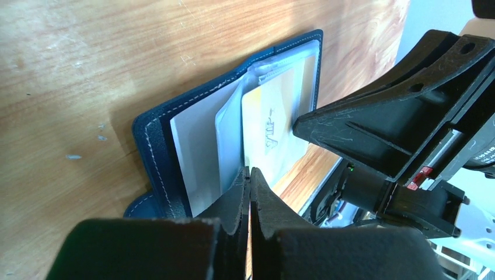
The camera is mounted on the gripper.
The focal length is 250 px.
In the direction the gripper is pointing, how far off is the pale yellow credit card? Answer: 1.7 in
Give the lateral move that would center the gripper on the pale yellow credit card. Answer: 0.7 in right
